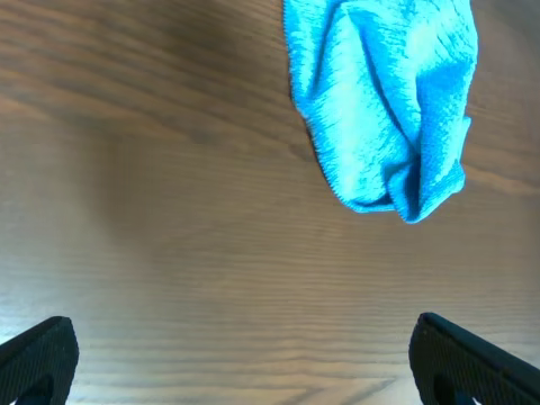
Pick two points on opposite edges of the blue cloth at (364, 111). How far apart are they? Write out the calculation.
Physical span ~ 13.8 cm
Endpoints: (299, 111), (464, 111)
Span in the image = 464 - 299 = 165 px
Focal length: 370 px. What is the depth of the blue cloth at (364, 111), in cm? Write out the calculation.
Depth = focal length * physical span / span in the image = 370 * 13.8 / 165 = 30.9 cm
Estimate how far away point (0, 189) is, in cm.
20.9
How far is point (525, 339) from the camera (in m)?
0.396
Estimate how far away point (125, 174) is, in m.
0.238
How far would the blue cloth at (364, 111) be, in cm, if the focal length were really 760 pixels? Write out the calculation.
Depth = focal length * physical span / span in the image = 760 * 13.8 / 165 = 63.6 cm
